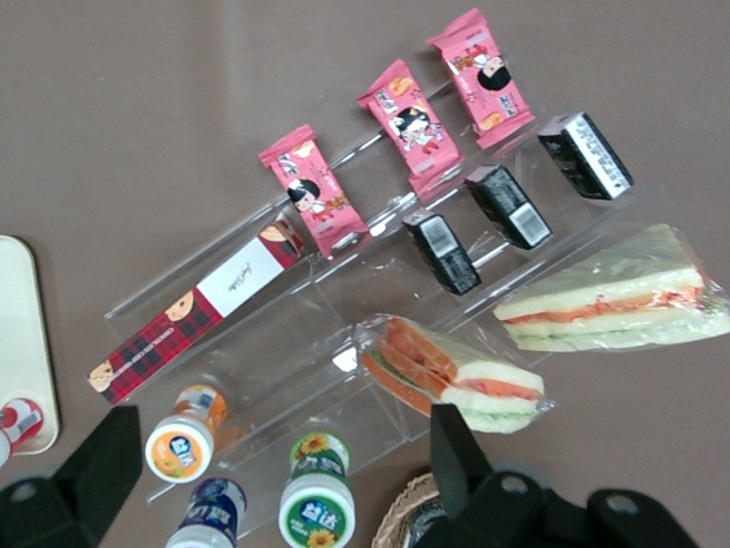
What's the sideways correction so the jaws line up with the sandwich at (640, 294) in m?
right: 0.217
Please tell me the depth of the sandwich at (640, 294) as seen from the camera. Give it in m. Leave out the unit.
0.324
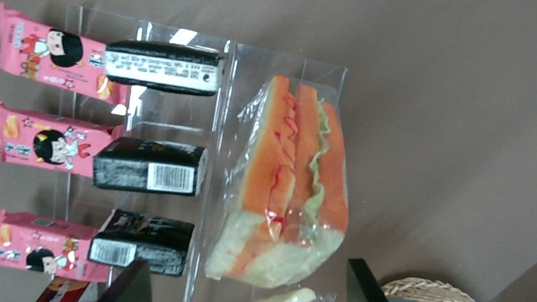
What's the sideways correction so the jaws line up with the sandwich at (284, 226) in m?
right: 0.014
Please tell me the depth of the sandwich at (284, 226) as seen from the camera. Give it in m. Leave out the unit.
0.141
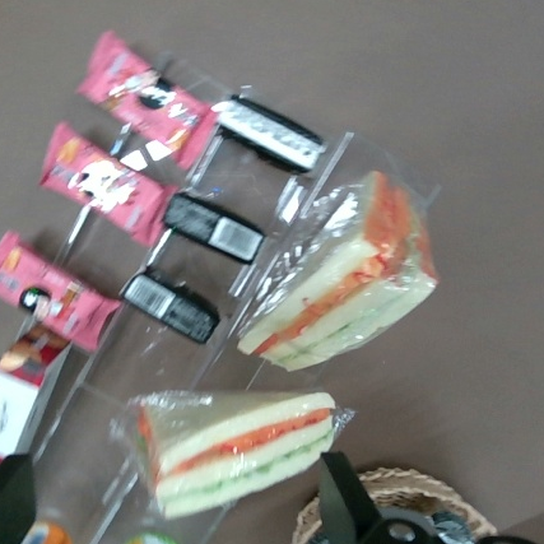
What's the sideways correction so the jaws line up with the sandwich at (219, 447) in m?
right: 0.014
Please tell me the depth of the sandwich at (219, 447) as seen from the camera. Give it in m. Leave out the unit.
0.294
